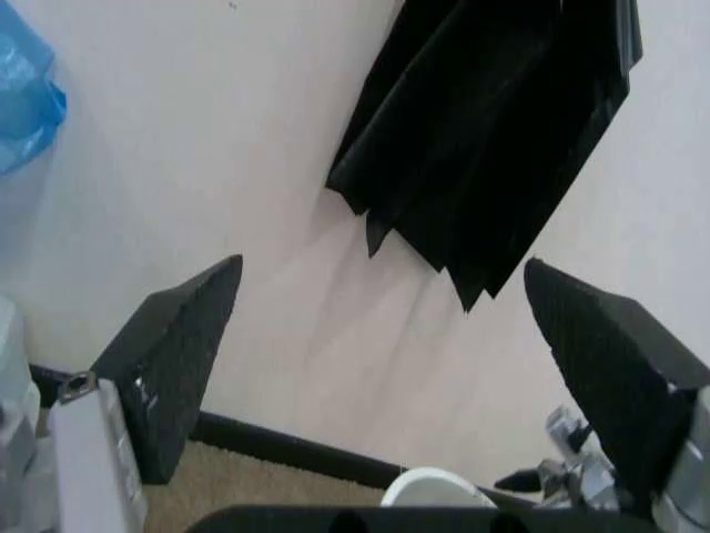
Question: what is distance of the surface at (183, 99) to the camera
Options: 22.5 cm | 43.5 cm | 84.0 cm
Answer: 43.5 cm

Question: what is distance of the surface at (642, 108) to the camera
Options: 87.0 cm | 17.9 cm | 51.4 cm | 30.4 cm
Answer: 51.4 cm

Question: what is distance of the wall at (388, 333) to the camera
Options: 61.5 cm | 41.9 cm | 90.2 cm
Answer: 61.5 cm

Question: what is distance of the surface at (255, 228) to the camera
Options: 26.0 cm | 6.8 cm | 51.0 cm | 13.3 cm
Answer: 51.0 cm

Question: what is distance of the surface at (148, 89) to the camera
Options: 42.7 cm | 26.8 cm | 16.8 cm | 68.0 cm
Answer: 42.7 cm

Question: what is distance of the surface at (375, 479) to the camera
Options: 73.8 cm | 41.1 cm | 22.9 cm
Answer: 73.8 cm

